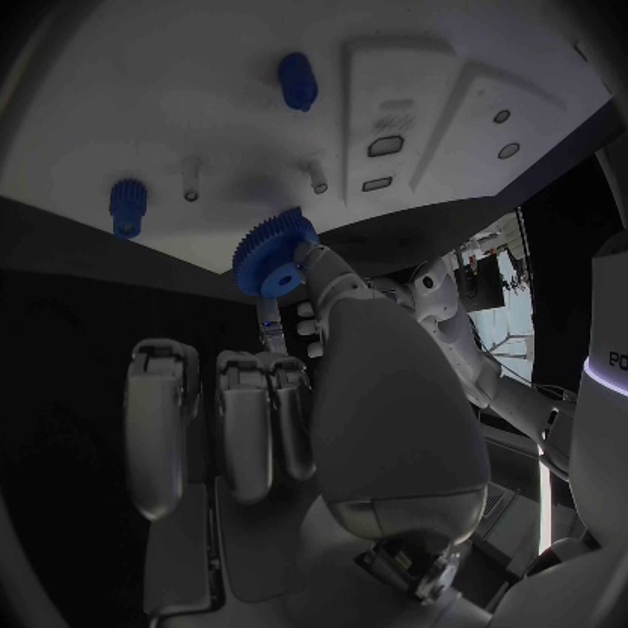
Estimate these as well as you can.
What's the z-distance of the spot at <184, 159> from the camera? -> The photo places the spot at <184, 159> at a depth of 8.3cm.
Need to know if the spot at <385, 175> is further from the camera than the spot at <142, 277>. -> no
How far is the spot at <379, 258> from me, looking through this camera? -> Seen from the camera, the spot at <379, 258> lies at a depth of 42.4cm.
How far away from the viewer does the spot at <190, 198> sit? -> Looking through the camera, the spot at <190, 198> is about 8.8cm away.
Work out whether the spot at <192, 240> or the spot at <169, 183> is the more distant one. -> Of the spot at <192, 240> and the spot at <169, 183>, the more remote from the camera is the spot at <192, 240>.
